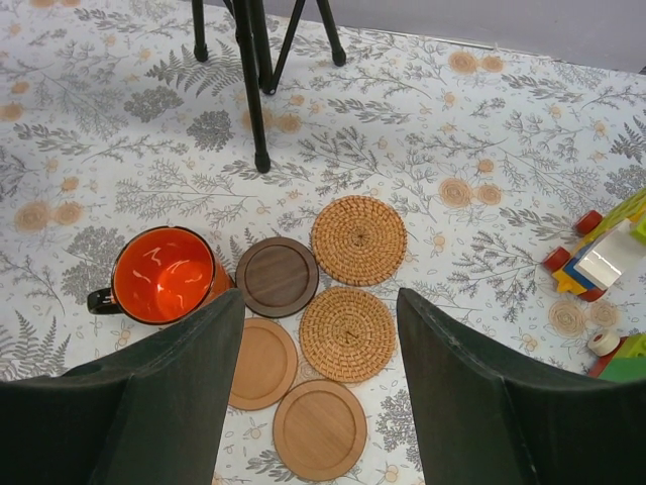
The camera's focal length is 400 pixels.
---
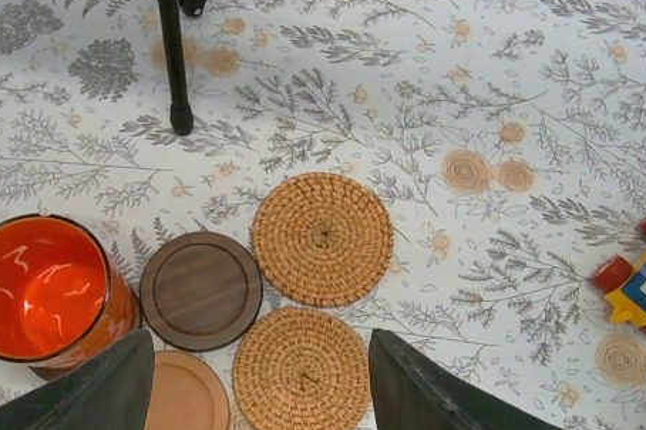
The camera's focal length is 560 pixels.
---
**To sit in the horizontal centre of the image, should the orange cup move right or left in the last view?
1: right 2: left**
1

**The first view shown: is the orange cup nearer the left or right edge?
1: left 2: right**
1

